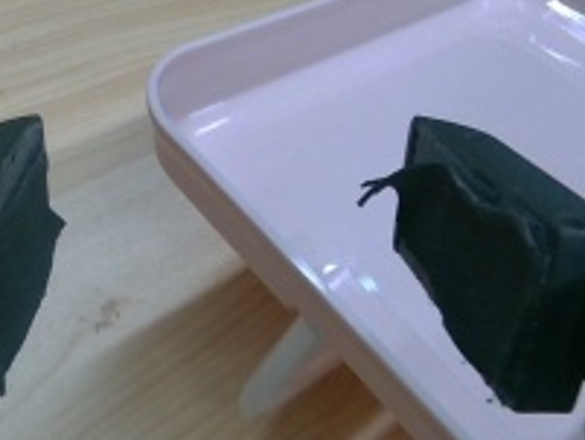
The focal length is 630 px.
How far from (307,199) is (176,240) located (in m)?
0.076

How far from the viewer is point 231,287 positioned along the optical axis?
256mm

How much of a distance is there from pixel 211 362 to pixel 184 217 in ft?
0.207

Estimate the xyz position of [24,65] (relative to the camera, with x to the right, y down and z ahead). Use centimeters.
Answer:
(-12.5, -7.2, 27.7)

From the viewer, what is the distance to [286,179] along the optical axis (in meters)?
0.207

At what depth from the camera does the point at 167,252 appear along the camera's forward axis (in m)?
0.254

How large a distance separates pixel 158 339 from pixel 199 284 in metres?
0.029

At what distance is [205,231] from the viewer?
0.871 feet

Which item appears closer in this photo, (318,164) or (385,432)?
(318,164)

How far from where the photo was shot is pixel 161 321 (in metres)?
0.238

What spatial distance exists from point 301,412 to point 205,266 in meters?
0.066

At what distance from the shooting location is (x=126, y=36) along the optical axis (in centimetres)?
30.9

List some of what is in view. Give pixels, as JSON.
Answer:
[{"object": "lid", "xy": [496, 118]}]

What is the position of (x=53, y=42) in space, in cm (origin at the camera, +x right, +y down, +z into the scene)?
(-11.7, -8.7, 29.1)

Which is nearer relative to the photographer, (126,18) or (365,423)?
(365,423)

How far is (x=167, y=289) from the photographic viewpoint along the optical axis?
246 mm

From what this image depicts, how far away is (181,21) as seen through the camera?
0.330m

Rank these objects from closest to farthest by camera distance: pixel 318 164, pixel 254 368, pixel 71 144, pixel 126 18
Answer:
pixel 318 164 < pixel 254 368 < pixel 71 144 < pixel 126 18
